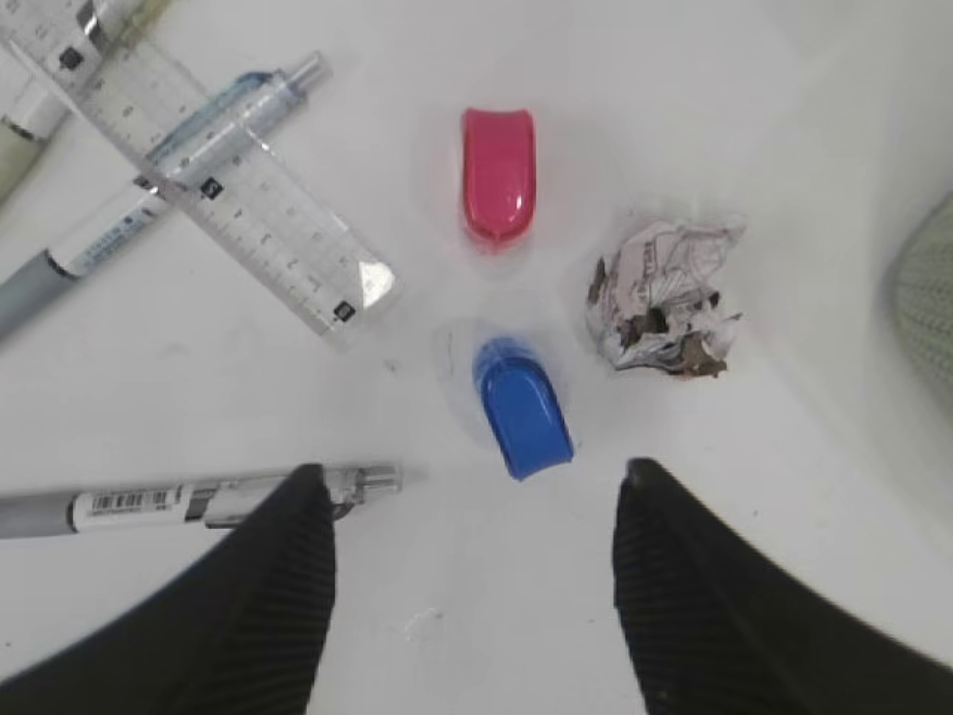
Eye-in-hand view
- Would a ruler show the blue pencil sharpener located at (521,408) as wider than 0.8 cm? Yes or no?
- yes
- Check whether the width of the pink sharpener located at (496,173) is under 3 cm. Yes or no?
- yes
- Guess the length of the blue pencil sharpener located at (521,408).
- 3.8 cm.
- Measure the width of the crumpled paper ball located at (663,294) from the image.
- About 3.8 cm, judging by the image.
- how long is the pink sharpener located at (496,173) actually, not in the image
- Roughly 3.6 cm.
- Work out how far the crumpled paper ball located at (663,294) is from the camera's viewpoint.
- Somewhere near 19.3 cm.
